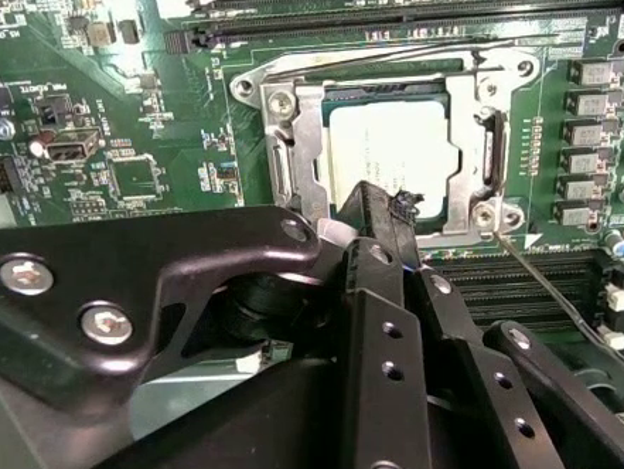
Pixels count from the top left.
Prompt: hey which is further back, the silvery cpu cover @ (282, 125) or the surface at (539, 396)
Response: The silvery cpu cover @ (282, 125).

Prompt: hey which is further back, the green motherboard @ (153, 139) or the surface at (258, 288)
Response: The green motherboard @ (153, 139).

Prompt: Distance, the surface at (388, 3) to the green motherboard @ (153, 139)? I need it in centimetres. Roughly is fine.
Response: 9 centimetres.

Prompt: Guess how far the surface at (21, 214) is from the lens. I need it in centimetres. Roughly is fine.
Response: 22 centimetres.

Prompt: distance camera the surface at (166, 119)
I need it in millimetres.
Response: 198 millimetres.

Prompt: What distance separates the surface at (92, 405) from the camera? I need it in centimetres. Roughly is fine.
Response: 7 centimetres.

